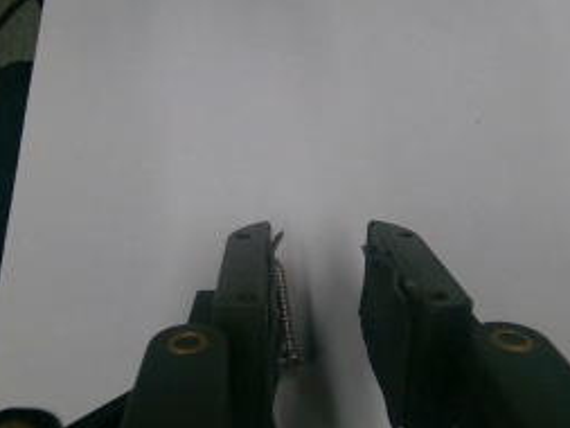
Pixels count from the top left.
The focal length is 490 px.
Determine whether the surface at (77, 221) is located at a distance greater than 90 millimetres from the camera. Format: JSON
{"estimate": true}

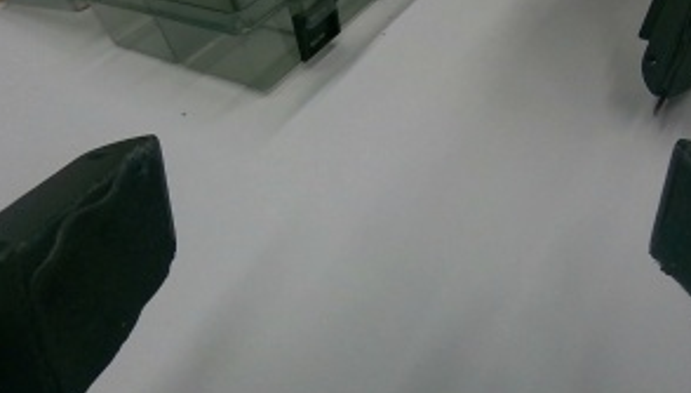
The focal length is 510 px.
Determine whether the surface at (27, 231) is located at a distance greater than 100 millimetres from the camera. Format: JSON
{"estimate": false}

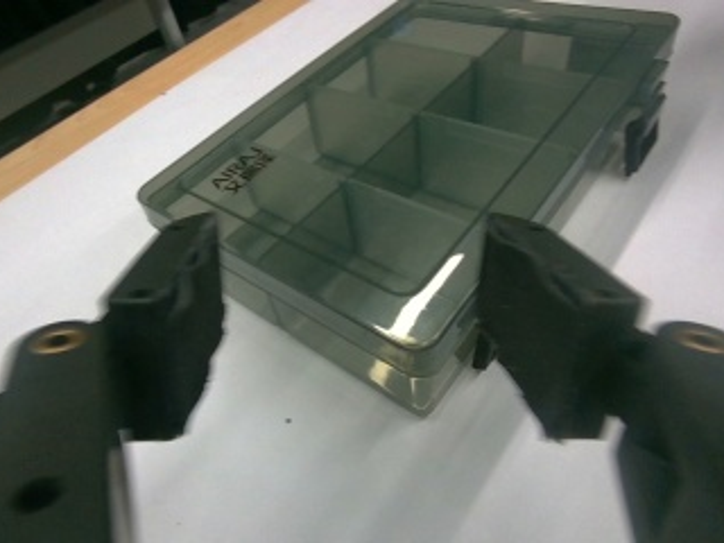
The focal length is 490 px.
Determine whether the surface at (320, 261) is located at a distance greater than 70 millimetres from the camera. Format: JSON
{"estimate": true}

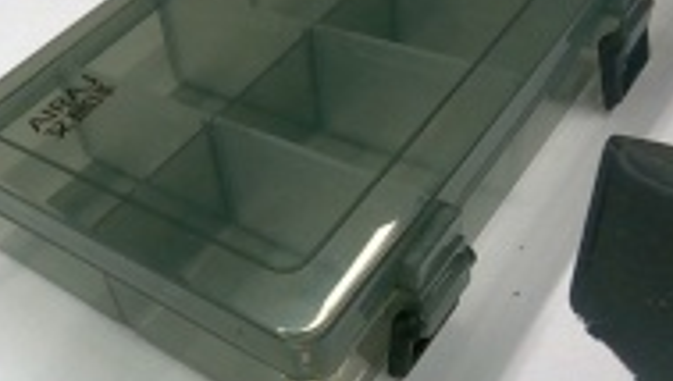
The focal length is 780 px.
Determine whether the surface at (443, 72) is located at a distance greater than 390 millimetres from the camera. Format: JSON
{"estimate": false}

